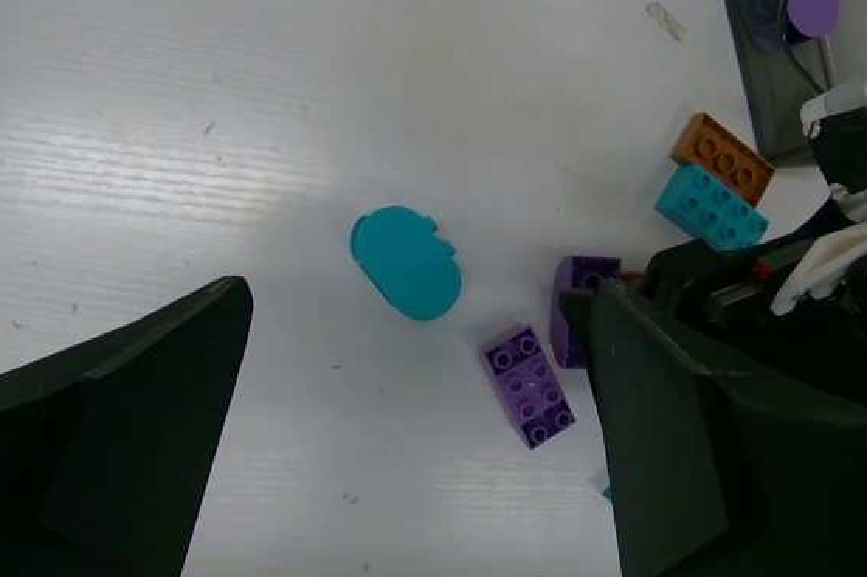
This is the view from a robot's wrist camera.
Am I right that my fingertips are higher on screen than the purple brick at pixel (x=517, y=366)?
yes
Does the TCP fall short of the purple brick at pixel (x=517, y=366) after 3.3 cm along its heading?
yes
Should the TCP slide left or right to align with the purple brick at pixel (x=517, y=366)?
right
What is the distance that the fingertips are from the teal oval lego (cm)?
15.6 cm
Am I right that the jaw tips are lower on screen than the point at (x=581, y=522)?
no
